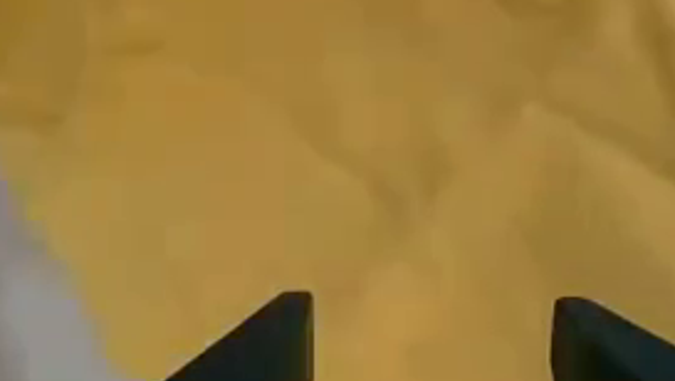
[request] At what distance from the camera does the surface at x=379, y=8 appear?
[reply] Approximately 222 mm
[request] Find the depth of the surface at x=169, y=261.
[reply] Approximately 270 mm
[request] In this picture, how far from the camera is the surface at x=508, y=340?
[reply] Approximately 206 mm
